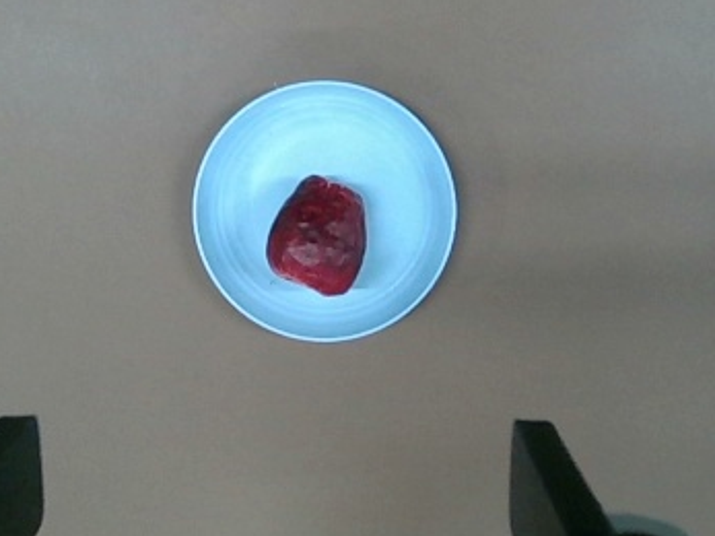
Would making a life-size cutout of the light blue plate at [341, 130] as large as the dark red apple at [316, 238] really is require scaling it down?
Yes
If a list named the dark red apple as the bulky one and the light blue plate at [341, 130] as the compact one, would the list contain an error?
Yes
